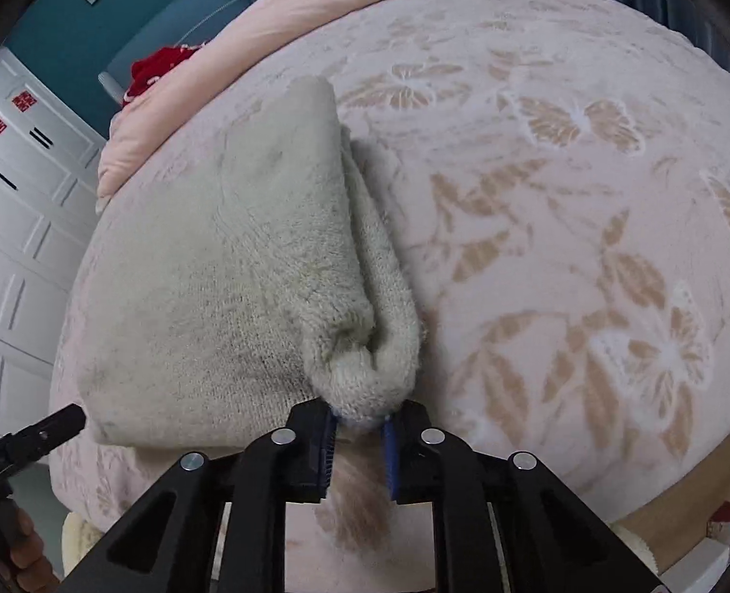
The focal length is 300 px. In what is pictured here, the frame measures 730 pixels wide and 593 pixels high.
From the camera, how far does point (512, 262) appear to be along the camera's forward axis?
0.417 feet

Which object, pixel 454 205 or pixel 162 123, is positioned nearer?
pixel 454 205

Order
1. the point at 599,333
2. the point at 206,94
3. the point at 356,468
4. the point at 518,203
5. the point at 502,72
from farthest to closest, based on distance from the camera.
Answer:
the point at 206,94, the point at 502,72, the point at 518,203, the point at 356,468, the point at 599,333

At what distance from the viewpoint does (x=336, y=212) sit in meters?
0.124

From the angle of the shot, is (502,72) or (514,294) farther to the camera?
(502,72)

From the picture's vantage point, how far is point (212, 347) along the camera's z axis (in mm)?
125

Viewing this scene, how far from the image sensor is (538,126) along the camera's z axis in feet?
0.519

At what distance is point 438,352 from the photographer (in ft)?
0.408

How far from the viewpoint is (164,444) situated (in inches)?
4.75

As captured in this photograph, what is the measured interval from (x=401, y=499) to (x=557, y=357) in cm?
8.2

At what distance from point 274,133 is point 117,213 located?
30.36 inches

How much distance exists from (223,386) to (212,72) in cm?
97.7

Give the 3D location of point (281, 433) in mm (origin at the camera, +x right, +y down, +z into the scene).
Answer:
(-24, 39, 77)

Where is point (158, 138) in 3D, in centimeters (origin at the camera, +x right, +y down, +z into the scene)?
(-67.6, -52.8, 71.1)

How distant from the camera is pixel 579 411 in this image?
0.289 ft

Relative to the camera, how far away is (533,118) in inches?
6.41

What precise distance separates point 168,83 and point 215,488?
3.774 ft
